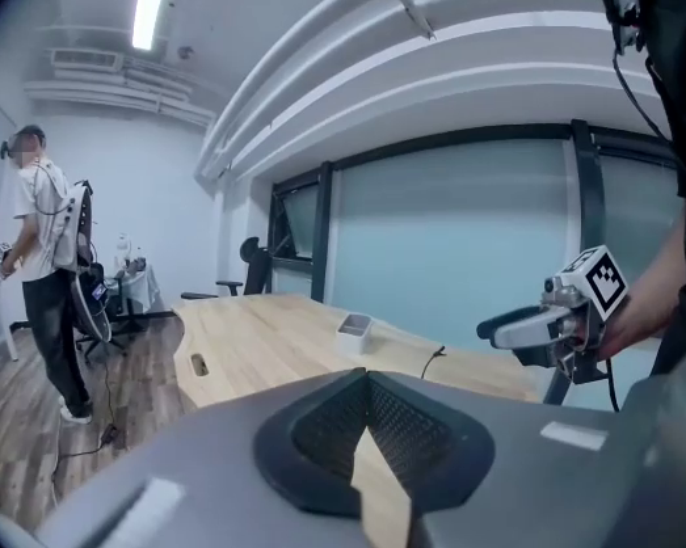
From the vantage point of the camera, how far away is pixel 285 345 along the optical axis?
2.043 feet

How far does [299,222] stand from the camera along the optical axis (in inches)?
88.09

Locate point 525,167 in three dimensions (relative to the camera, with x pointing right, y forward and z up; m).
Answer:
(0.934, 0.706, 0.569)

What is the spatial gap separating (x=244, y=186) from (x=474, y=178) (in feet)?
7.94

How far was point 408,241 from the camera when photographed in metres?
1.21

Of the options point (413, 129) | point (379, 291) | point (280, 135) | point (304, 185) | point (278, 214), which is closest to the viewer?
point (413, 129)

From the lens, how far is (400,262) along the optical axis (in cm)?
125.7

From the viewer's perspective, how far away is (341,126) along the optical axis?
109.3cm

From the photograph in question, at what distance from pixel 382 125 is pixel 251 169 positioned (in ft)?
5.95

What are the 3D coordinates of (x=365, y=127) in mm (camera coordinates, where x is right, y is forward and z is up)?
(117, 1033, 886)

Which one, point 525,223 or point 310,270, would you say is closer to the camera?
point 525,223

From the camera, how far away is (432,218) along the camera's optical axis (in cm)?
109.5

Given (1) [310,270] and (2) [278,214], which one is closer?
(1) [310,270]

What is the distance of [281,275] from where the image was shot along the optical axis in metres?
2.32

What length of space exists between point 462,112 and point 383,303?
1.25 meters

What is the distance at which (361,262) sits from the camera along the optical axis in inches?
58.46

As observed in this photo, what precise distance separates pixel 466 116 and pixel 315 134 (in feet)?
3.31

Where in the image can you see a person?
(43, 270)
